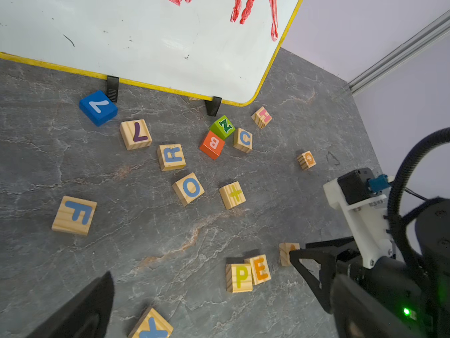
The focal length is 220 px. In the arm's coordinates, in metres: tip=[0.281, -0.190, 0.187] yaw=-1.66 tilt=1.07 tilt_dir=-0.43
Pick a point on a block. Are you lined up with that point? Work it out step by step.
Block: pixel (74, 216)
Going straight down, the gripper lands at: (125, 294)
Error right in the image ≈ -0.063 m
Error up in the image ≈ 0.062 m
Image right, in the arm's axes = (cos(yaw), sin(yaw)) = (cos(-1.66), sin(-1.66)) = (-0.089, -0.996)
Image up, in the arm's axes = (-sin(yaw), cos(yaw)) = (0.996, -0.089)
Move = error right × image right + error up × image up = -0.063 × (-0.089, -0.996) + 0.062 × (0.996, -0.089) = (0.067, 0.057) m
Goal = tip + move = (0.281, -0.190) + (0.067, 0.057) = (0.348, -0.133) m
Distance to move = √(0.067² + 0.057²) = 0.088 m
Lined up (within 0.02 m)? 0.088 ≥ 0.02, so no
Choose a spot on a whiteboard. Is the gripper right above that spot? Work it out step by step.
Whiteboard: pixel (50, 17)
Going straight down, the gripper lands at: (125, 294)
Error right in the image ≈ -0.132 m
Error up in the image ≈ 0.231 m
Image right, in the arm's axes = (cos(yaw), sin(yaw)) = (cos(-1.66), sin(-1.66)) = (-0.089, -0.996)
Image up, in the arm's axes = (-sin(yaw), cos(yaw)) = (0.996, -0.089)
Move = error right × image right + error up × image up = -0.132 × (-0.089, -0.996) + 0.231 × (0.996, -0.089) = (0.242, 0.111) m
Goal = tip + move = (0.281, -0.190) + (0.242, 0.111) = (0.523, -0.079) m
Distance to move = √(0.242² + 0.111²) = 0.266 m
Lined up (within 0.02 m)? 0.266 ≥ 0.02, so no
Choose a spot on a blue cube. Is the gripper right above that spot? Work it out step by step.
Blue cube: pixel (98, 108)
Going straight down, the gripper lands at: (125, 294)
Error right in the image ≈ -0.069 m
Error up in the image ≈ 0.182 m
Image right, in the arm's axes = (cos(yaw), sin(yaw)) = (cos(-1.66), sin(-1.66)) = (-0.089, -0.996)
Image up, in the arm's axes = (-sin(yaw), cos(yaw)) = (0.996, -0.089)
Move = error right × image right + error up × image up = -0.069 × (-0.089, -0.996) + 0.182 × (0.996, -0.089) = (0.187, 0.053) m
Goal = tip + move = (0.281, -0.190) + (0.187, 0.053) = (0.468, -0.137) m
Distance to move = √(0.187² + 0.053²) = 0.194 m
Lined up (within 0.02 m)? 0.194 ≥ 0.02, so no
